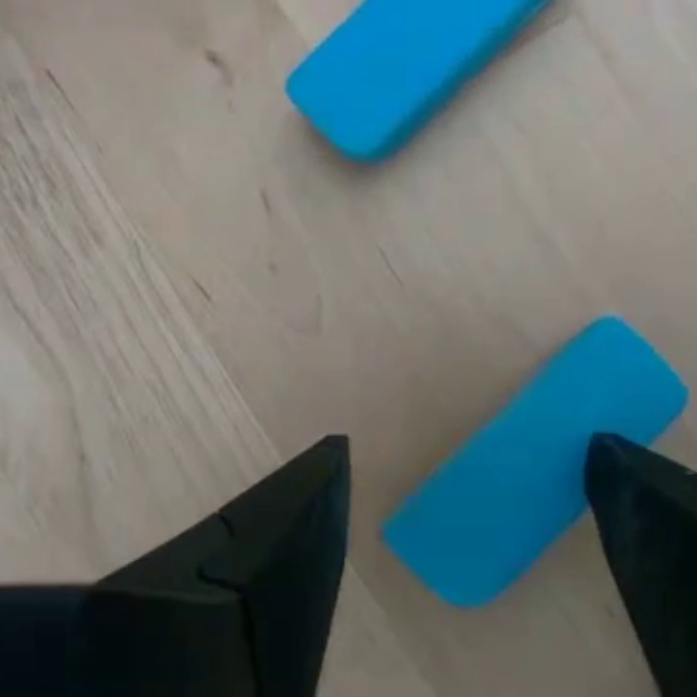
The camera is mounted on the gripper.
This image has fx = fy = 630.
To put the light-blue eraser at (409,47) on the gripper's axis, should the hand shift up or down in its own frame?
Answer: up
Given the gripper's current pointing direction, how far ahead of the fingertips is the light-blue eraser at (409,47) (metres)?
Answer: about 0.019 metres
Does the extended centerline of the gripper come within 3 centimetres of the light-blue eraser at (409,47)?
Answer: no
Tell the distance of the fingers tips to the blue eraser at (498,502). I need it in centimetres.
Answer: about 0.9 centimetres
